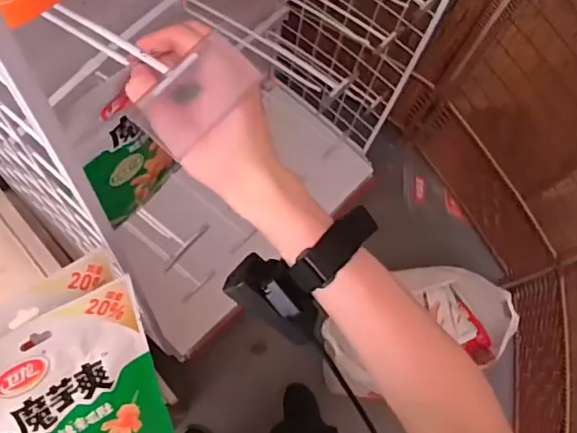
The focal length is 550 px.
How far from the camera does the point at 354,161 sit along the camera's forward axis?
1.331m

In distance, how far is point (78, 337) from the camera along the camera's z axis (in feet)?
1.177

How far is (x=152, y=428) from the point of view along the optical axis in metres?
0.439

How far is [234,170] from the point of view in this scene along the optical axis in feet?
1.172

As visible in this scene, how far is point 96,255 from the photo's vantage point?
0.390m

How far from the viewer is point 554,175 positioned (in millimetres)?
1151

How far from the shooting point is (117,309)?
1.217 feet
